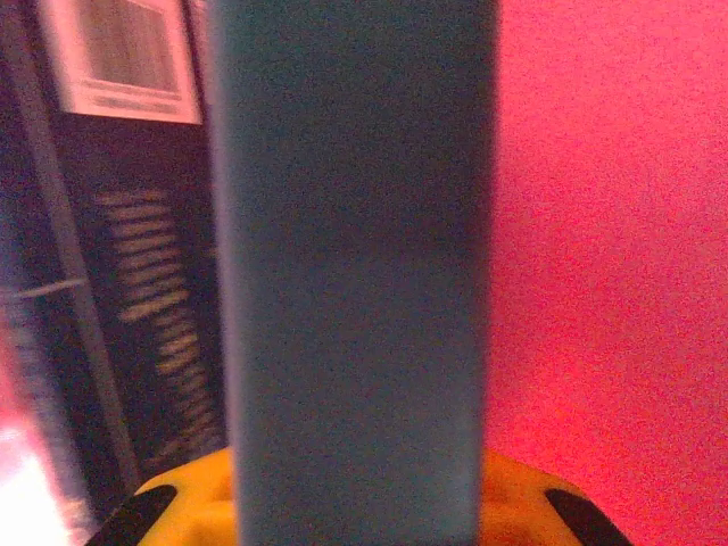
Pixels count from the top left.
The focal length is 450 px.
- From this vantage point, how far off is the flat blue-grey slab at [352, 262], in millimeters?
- Roughly 48 millimeters
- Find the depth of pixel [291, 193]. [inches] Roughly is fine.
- Roughly 2 inches
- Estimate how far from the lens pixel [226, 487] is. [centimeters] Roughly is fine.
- Roughly 7 centimeters
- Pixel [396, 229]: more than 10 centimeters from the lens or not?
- No
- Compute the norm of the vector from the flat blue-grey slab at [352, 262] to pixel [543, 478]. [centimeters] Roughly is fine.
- Roughly 5 centimeters
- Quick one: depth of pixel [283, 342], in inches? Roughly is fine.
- Roughly 2 inches
